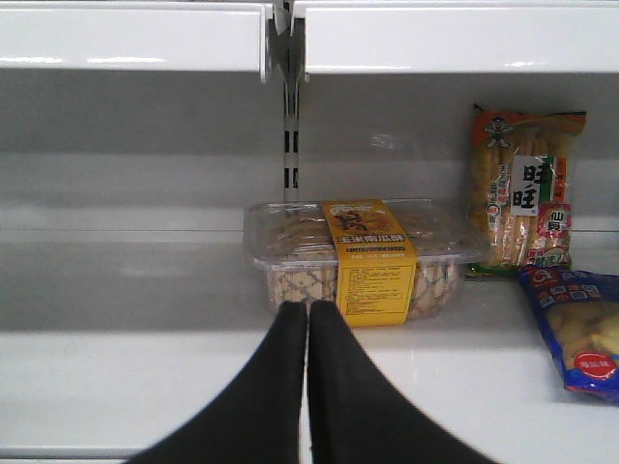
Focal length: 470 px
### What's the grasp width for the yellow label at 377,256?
7.2 centimetres

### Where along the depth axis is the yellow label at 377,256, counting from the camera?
43.5 centimetres

